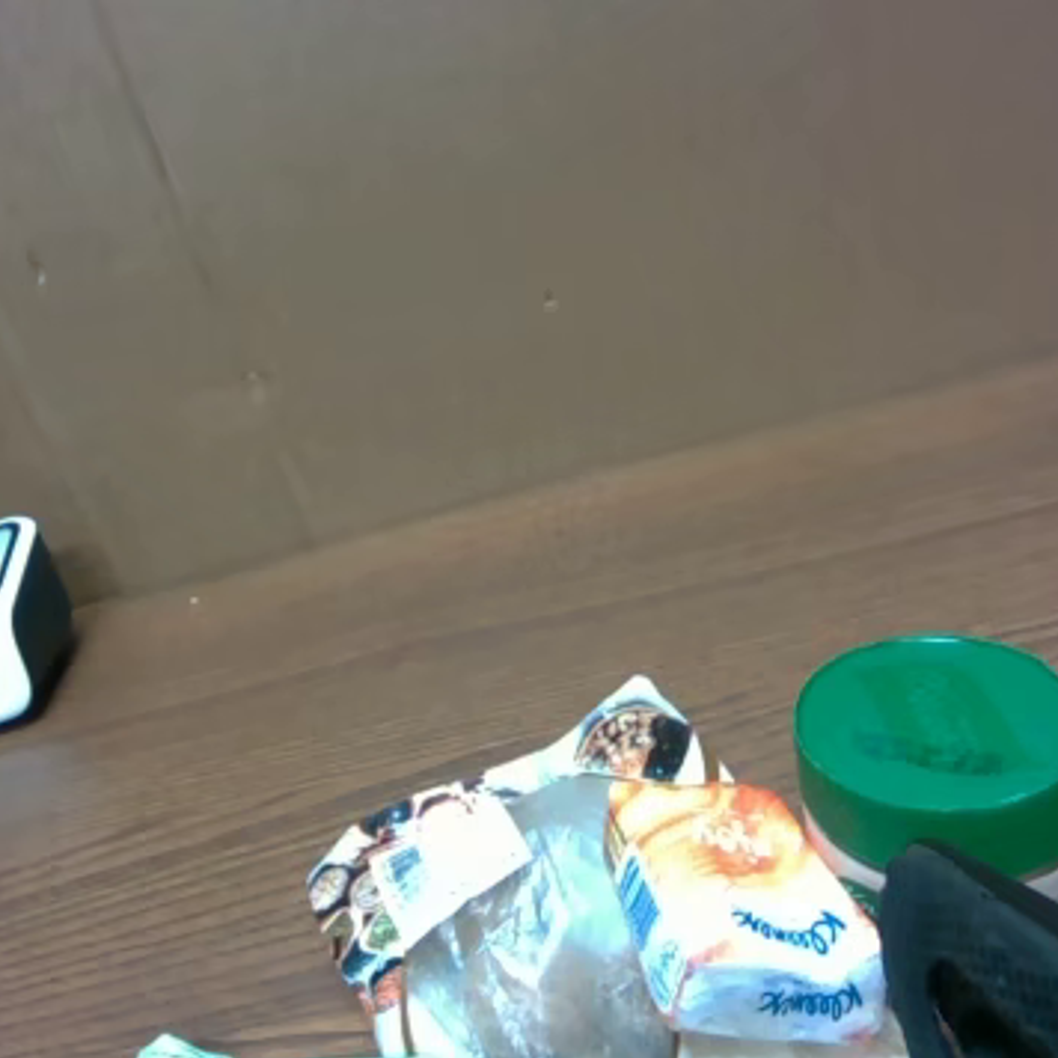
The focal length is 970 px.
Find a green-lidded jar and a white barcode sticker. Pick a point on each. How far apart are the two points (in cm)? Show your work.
Green-lidded jar: at (943, 726), depth: about 22.9 cm
White barcode sticker: at (462, 848), depth: about 31.0 cm
Difference in the image plane: about 12.5 cm
Depth difference = 31.0 - 22.9 = 8.1 cm
Straight-line distance = sqrt(difference in the image plane^2 + depth difference^2) = sqrt(12.5^2 + 8.1^2) = 14.9 cm
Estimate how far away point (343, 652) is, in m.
0.52
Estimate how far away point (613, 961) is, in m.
0.26
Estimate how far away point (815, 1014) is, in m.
0.22
